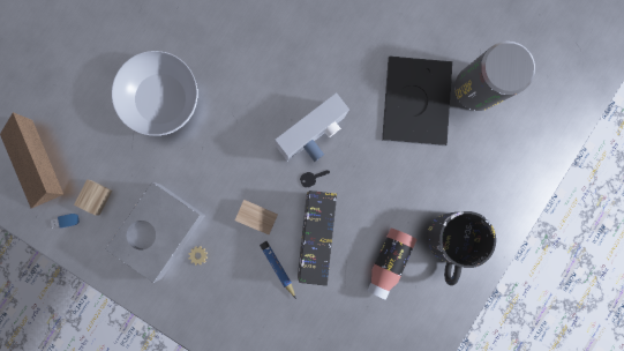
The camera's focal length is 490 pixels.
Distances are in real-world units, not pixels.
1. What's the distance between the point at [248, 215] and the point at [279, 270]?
Approx. 0.096 metres
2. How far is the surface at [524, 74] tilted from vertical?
Approx. 89 degrees
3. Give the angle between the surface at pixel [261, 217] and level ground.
Approx. 0 degrees
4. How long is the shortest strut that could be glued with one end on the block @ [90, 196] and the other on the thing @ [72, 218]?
Approx. 0.013 metres
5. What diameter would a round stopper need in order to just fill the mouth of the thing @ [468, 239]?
Approx. 0.074 metres
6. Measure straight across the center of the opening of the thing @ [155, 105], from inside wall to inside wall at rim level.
Approx. 0.124 metres
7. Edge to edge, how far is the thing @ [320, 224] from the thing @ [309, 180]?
Approx. 0.008 metres
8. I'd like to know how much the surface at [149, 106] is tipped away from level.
Approx. 0 degrees
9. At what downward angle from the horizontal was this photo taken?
Approx. 84 degrees
